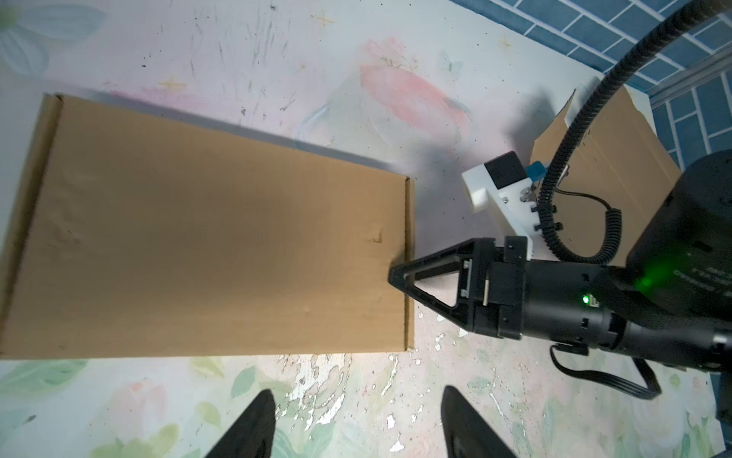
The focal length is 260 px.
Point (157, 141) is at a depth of 0.195 meters.
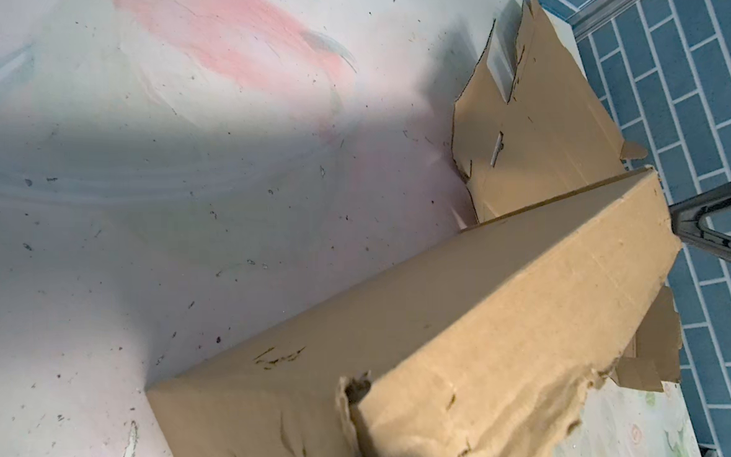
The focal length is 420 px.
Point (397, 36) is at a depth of 0.422 meters.
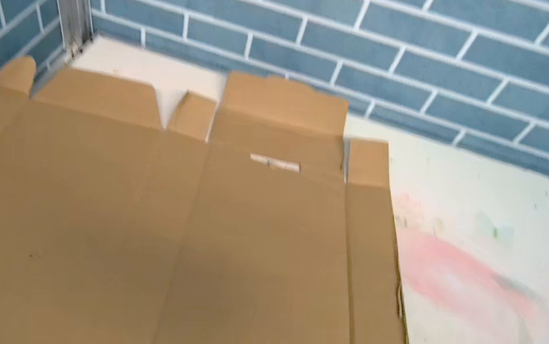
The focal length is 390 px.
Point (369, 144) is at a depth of 0.465 meters.
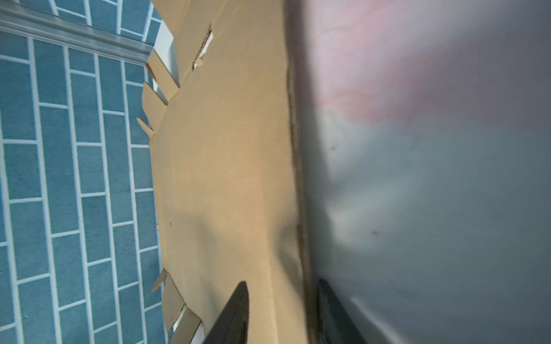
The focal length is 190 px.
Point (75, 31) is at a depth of 0.357 meters.
